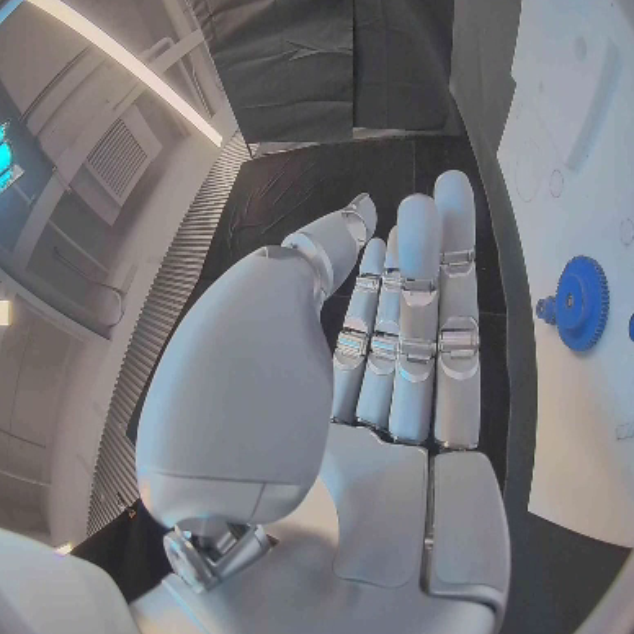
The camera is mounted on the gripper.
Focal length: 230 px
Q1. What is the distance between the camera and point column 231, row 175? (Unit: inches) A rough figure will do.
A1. 52

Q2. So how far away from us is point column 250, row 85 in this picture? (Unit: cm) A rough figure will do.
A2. 89

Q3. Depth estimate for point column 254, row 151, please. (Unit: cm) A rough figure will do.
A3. 132

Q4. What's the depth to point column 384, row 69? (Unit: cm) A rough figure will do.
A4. 72

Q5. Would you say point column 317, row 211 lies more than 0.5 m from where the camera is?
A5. Yes

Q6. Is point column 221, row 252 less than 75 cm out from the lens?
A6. No

